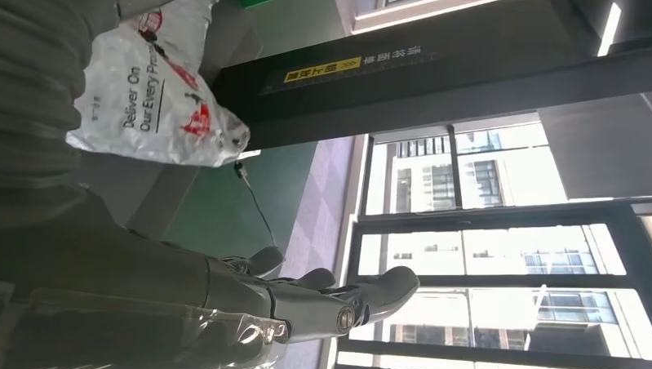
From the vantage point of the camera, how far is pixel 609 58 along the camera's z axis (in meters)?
0.275

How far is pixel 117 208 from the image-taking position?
32.4 cm

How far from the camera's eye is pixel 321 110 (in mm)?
354

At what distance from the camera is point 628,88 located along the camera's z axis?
28.8 cm

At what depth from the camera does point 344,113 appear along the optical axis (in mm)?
349

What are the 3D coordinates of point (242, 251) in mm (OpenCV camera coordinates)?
(-129, 104, 541)

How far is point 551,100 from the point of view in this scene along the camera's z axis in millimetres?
306

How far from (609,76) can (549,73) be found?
44mm

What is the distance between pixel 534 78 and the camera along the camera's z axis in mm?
294

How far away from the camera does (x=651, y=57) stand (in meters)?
0.268

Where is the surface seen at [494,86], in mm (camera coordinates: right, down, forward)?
(146, -85, 304)
